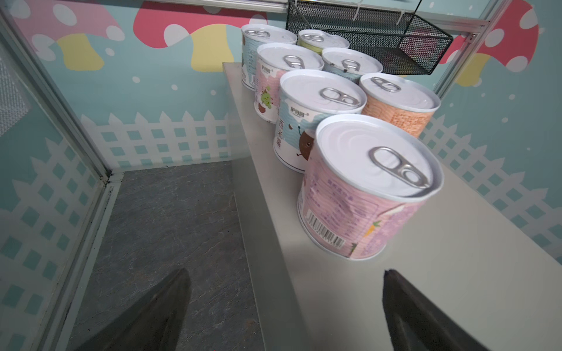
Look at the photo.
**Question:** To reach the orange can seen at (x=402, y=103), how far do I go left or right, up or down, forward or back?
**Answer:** Right by 10.7 cm, up by 5.9 cm, forward by 11.8 cm

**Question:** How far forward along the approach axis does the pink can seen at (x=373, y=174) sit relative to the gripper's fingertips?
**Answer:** 2.9 cm

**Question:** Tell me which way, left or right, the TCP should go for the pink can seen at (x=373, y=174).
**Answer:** Right

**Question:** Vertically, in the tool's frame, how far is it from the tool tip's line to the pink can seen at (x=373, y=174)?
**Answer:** Up by 3.9 cm

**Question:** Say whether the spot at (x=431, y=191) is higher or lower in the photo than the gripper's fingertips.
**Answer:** Higher

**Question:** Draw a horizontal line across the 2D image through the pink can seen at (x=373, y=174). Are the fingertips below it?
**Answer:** Yes

